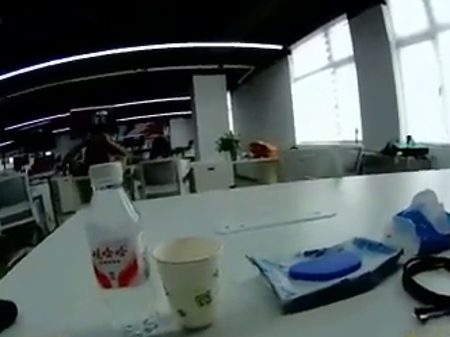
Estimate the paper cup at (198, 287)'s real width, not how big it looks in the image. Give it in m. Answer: My estimate is 0.055 meters.
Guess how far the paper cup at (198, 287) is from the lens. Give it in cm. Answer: 26.6 centimeters from the camera.
